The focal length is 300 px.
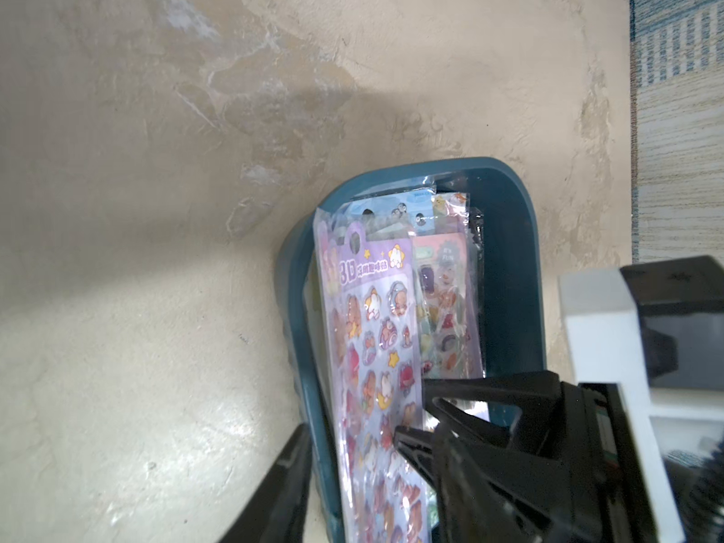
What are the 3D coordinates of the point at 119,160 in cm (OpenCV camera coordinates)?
(-10.6, -4.6, 13.7)

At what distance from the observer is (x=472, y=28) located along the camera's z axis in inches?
9.26

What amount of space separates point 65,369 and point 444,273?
192 mm

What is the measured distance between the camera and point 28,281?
0.126 metres

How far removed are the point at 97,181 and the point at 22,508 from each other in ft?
0.425

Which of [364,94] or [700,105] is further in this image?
[700,105]

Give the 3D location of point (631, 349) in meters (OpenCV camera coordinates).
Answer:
(0.088, 0.024, 0.096)

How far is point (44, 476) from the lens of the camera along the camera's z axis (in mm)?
134

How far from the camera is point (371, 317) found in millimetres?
160

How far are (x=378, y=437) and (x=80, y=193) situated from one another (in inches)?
6.85

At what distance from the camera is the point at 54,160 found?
0.127m

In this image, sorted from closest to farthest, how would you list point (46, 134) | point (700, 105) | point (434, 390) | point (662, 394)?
1. point (662, 394)
2. point (46, 134)
3. point (434, 390)
4. point (700, 105)

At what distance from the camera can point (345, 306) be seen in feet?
0.477

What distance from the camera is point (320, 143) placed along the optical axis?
0.181 metres

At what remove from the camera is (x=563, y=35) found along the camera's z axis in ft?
0.991

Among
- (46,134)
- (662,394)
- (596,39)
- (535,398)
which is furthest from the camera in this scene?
(596,39)

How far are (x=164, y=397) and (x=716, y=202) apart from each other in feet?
2.122

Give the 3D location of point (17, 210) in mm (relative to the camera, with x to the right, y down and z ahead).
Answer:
(-133, -22, 123)

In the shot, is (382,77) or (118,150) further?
(382,77)

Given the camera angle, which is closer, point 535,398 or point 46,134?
point 46,134

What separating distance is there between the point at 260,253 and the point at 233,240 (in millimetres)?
15

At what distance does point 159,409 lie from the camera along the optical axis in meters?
0.152

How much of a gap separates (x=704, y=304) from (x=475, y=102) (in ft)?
0.691
